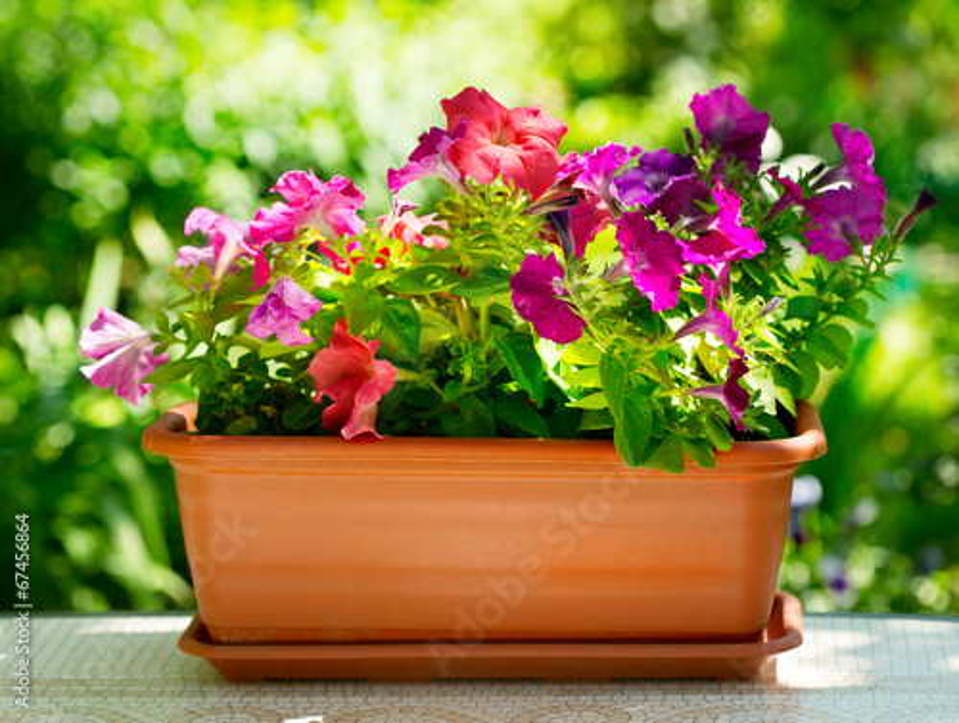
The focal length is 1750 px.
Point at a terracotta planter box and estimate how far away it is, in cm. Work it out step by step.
Position in the image: (478, 537)
Edge pixels: (185, 532), (783, 543)
Apparent size = √((783 − 185)² + (543 − 532)²) = 598 px
Real size ≈ 35.0 cm
Distance = focal length × real size / apparent size = 1750 × 35.0 / 598 = 102.4 cm
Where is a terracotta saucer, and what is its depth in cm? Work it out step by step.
Position in the image: (503, 656)
Edge pixels: (187, 651), (796, 645)
Apparent size = √((796 − 187)² + (651 − 645)²) = 609 px
Real size ≈ 36.2 cm
Distance = focal length × real size / apparent size = 1750 × 36.2 / 609 = 104.0 cm
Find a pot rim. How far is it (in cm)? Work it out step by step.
Position in the image: (453, 447)
Edge pixels: (142, 442), (821, 447)
Apparent size = √((821 − 142)² + (447 − 442)²) = 679 px
Real size ≈ 39.0 cm
Distance = focal length × real size / apparent size = 1750 × 39.0 / 679 = 100.5 cm
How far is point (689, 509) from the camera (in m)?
1.021
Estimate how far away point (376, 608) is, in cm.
103.5
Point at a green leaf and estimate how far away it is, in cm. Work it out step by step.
Position in the image: (424, 280)
Edge pixels: (386, 284), (461, 277)
Apparent size = √((461 − 386)² + (284 − 277)²) = 75 px
Real size ≈ 4.4 cm
Distance = focal length × real size / apparent size = 1750 × 4.4 / 75 = 102.7 cm
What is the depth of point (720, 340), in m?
1.022
